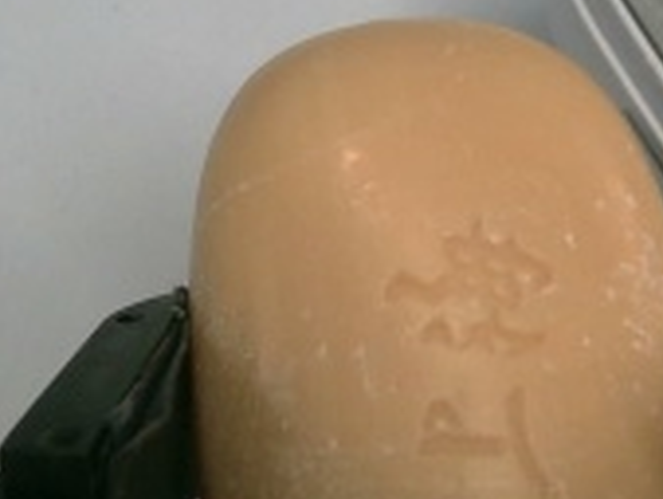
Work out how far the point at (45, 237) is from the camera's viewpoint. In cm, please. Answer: 19
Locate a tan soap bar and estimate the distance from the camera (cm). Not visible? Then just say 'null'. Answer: (457, 406), 7 cm
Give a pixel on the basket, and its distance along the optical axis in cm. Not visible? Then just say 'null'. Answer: null
